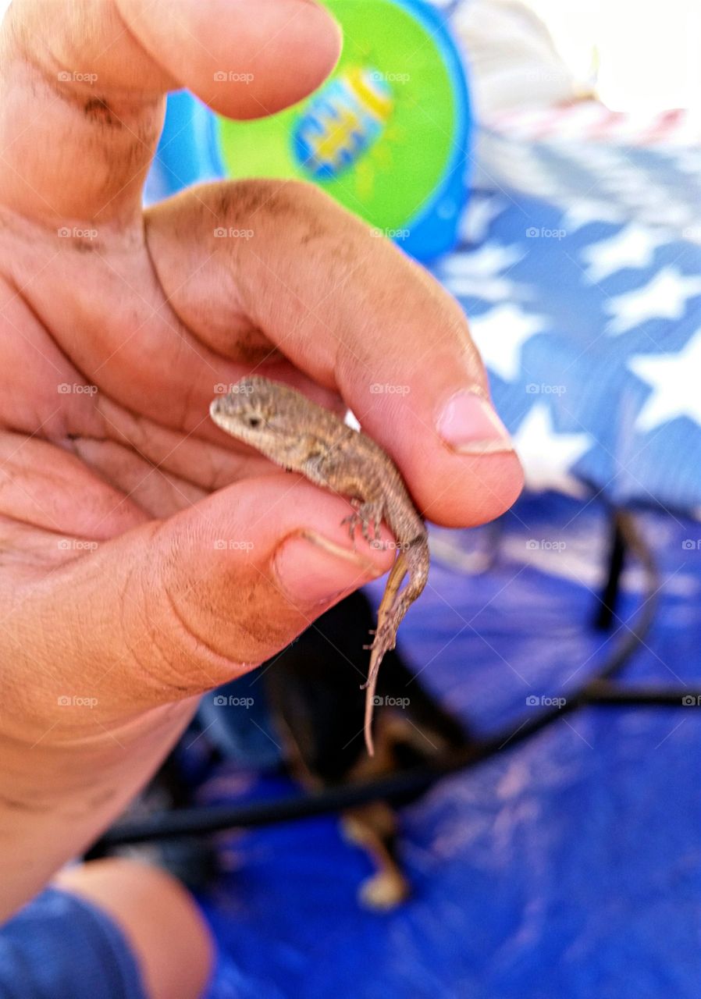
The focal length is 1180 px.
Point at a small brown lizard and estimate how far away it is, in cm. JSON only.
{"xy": [342, 474], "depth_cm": 16.3}
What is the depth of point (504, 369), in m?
0.23
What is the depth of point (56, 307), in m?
0.17
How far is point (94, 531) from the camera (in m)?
0.16
